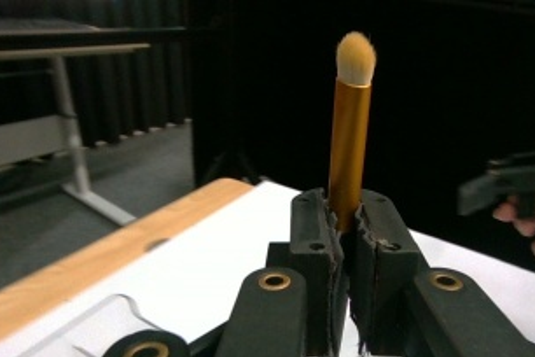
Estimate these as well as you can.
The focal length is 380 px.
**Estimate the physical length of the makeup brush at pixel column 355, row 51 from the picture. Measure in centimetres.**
Estimated 4.7 cm.

